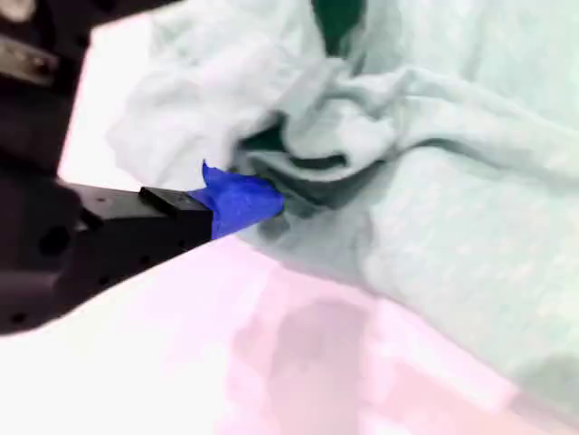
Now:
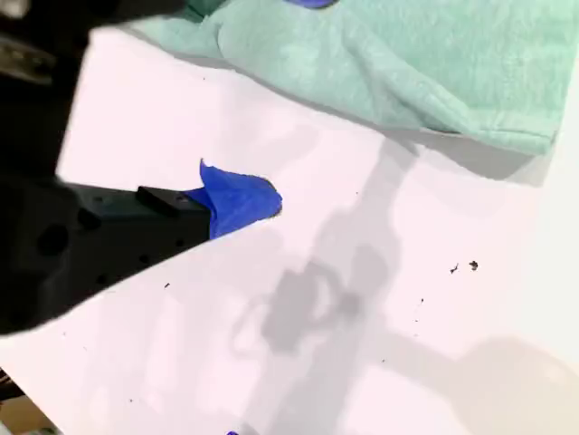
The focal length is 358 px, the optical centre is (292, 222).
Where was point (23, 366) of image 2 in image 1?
out of view
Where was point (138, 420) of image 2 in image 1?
out of view
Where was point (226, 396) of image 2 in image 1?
out of view
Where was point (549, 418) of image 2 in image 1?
out of view
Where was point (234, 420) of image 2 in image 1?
out of view
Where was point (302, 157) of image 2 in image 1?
out of view
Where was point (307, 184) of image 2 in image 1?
out of view
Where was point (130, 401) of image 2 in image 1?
out of view
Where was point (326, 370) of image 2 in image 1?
out of view
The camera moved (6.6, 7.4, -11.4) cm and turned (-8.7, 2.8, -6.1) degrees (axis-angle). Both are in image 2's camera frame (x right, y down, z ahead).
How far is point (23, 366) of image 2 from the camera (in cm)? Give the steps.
In image 1: out of view, so can't triangulate
Depth ≈ 30.3 cm
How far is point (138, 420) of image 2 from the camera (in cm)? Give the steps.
In image 1: out of view, so can't triangulate
Depth ≈ 23.9 cm
